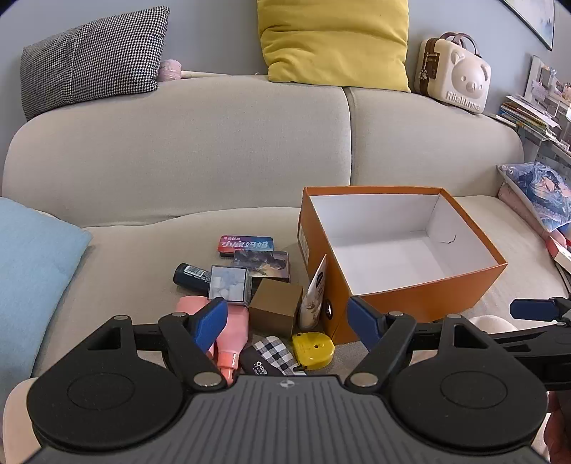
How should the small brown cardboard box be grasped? Gently, by two opposite sides.
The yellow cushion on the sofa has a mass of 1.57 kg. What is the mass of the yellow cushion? The yellow cushion has a mass of 1.57 kg.
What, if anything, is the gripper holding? The gripper is not holding anything.
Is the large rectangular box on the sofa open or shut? The box is open at the top.
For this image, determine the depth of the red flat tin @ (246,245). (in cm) 44.7 cm
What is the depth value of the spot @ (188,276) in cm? 37.8 cm
